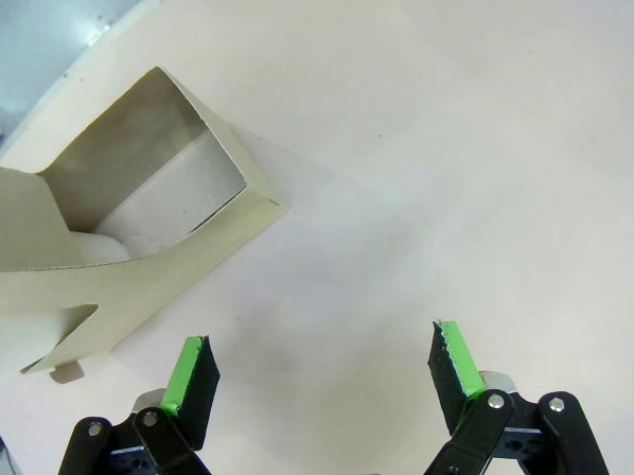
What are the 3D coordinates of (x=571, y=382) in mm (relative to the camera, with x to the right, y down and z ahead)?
(176, 100, 211)

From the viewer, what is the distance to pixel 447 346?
11.5cm

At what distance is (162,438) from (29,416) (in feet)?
1.069

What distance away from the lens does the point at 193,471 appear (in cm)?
7.3

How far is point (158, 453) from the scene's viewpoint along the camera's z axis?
3.06 inches

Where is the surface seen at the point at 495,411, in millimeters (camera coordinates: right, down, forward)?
(45, 44, 82)

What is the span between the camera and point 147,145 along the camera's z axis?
0.227m

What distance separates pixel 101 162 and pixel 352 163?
0.159 meters

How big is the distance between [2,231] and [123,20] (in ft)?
4.401

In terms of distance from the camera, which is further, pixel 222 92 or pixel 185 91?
pixel 222 92

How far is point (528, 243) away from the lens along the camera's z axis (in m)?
0.225

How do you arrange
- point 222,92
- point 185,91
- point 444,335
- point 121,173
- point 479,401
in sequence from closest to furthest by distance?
point 479,401, point 444,335, point 185,91, point 121,173, point 222,92

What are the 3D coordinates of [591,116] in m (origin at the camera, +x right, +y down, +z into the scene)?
(0.204, -0.090, 0.225)

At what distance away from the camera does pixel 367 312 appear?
0.236m

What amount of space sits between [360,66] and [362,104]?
3.0 cm

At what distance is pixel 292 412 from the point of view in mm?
236

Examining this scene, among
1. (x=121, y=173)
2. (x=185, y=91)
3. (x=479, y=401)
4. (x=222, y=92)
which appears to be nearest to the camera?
(x=479, y=401)

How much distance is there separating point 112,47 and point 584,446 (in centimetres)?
40.0

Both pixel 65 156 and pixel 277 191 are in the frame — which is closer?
pixel 65 156

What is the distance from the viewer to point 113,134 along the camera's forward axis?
7.59 inches

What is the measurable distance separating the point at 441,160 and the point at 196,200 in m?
0.168

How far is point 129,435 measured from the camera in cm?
8.9
